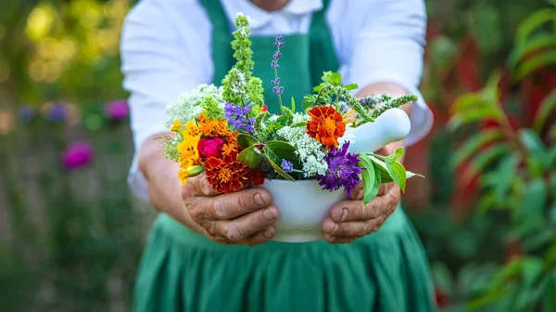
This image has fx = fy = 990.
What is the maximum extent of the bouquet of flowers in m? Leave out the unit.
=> 0.29
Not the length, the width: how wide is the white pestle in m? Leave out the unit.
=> 0.03
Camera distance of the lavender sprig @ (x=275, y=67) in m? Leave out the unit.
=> 1.25
